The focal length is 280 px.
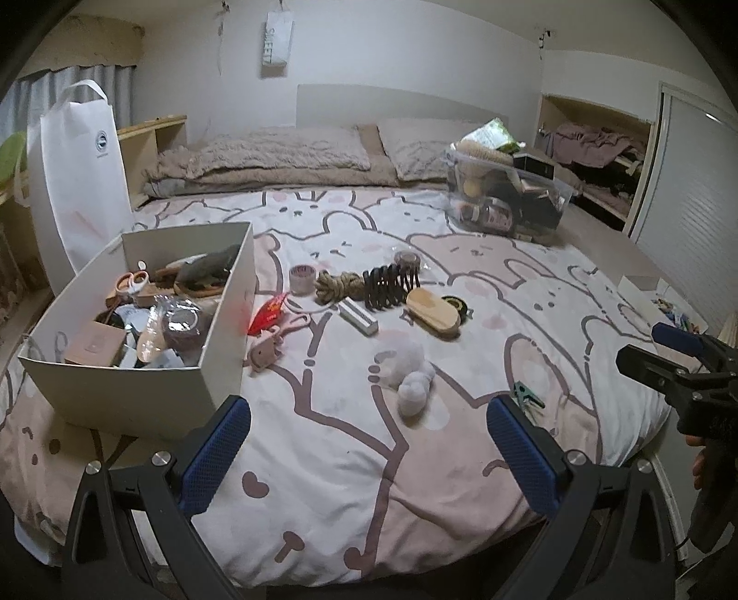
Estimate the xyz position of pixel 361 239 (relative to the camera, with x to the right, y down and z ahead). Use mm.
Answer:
(-9, -169, 606)

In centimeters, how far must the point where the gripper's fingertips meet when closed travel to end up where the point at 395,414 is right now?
17.3

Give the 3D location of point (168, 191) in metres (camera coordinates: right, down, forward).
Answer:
(-0.711, -0.449, 0.762)

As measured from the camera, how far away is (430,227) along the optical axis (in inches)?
27.22

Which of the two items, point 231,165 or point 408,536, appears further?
point 231,165

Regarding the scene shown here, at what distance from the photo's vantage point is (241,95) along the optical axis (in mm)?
932

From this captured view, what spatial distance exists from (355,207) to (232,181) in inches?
18.06

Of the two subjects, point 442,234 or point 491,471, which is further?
point 442,234

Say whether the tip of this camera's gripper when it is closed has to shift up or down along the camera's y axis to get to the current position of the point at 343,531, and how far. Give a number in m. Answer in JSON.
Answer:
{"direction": "down", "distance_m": 0.146}

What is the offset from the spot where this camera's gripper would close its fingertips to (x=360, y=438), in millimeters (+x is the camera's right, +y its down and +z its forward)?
(-6, 84, 130)

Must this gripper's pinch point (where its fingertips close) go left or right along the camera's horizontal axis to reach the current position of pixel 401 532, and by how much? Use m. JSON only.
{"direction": "right", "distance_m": 0.031}

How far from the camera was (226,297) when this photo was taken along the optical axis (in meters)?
0.250

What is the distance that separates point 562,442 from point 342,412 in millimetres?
262

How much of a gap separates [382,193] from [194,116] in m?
1.062

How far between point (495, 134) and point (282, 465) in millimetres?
821

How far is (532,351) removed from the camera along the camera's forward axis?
370mm

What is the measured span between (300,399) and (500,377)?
0.813 ft

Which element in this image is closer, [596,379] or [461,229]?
[596,379]

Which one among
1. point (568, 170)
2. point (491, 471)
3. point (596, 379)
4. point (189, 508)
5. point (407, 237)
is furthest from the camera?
point (568, 170)

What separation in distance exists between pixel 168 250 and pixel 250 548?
0.450 metres

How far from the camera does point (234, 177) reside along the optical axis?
2.657 feet

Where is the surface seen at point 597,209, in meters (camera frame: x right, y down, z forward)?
(1.197, -0.553, 1.019)

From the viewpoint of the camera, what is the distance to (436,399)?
1.000 feet

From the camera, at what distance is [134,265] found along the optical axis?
378 millimetres

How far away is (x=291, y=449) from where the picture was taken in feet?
0.800

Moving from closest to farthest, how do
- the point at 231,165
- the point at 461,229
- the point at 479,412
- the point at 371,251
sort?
the point at 479,412 → the point at 371,251 → the point at 461,229 → the point at 231,165

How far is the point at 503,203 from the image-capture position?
2.138ft
